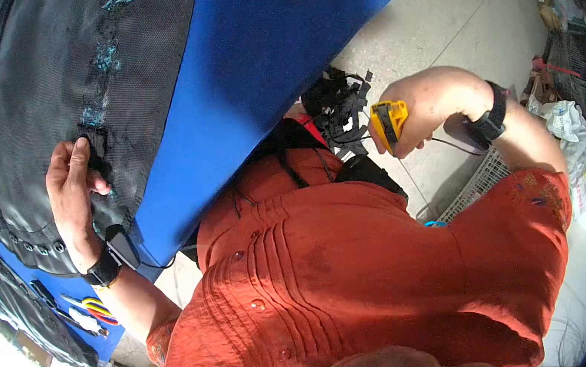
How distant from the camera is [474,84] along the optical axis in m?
0.156

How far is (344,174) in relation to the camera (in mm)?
374

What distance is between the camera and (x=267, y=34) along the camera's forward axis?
8.23 inches

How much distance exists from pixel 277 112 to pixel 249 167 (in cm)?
11.8

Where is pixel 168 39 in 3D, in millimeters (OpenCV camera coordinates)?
(-130, -151, 178)

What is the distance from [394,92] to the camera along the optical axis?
8.70 inches

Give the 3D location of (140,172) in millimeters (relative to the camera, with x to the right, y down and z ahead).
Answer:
(-185, -12, 233)

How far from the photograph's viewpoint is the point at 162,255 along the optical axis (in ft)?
1.012

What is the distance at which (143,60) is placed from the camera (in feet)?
0.594

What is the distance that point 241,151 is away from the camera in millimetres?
269

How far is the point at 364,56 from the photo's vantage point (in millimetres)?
900

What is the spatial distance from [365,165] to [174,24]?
1.248ft

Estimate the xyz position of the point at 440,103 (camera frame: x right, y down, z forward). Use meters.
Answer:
(0.150, -0.078, 0.184)

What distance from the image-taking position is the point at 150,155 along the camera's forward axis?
0.746 feet

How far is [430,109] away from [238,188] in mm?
273
